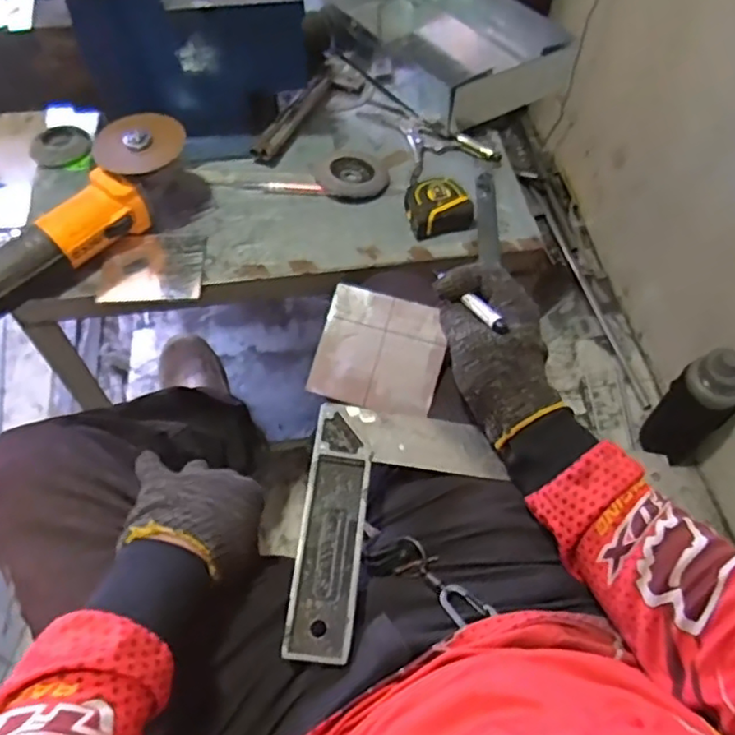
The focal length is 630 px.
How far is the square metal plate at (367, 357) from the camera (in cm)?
55.1
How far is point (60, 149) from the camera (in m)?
0.803
